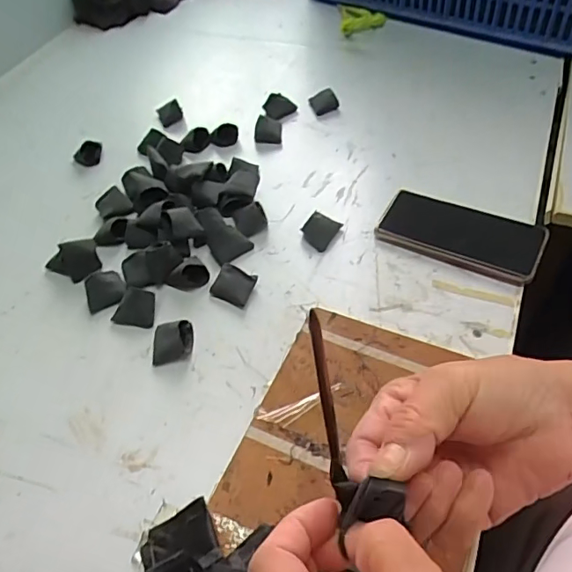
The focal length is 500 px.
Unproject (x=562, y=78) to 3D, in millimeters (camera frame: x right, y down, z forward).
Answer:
(388, -290, 698)

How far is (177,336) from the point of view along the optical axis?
460 millimetres

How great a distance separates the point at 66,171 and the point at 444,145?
0.512 metres

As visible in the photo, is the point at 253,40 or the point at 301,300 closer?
the point at 301,300

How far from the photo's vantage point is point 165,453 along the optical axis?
41.2cm

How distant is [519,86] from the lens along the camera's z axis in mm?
701

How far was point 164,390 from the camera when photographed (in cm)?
45.0

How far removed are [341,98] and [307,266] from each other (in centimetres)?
30.0

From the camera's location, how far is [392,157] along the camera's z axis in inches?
24.63

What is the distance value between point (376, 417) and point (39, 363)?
0.376 meters

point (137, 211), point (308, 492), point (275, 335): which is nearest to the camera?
point (308, 492)

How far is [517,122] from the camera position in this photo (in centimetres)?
66.4

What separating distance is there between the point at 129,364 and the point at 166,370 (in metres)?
0.039

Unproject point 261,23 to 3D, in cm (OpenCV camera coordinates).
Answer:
(-4.2, -45.3, 85.9)

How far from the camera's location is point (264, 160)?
64.4cm

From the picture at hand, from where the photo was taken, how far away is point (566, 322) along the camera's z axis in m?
0.803

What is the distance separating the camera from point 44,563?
1.195ft

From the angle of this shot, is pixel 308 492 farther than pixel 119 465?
No

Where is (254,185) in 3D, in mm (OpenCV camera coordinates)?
(-36, -115, 570)

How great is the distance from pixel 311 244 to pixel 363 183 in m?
0.116

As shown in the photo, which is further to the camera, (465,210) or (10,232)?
(10,232)

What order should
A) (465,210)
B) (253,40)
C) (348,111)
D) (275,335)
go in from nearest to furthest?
1. (275,335)
2. (465,210)
3. (348,111)
4. (253,40)

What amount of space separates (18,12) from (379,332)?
1.063m
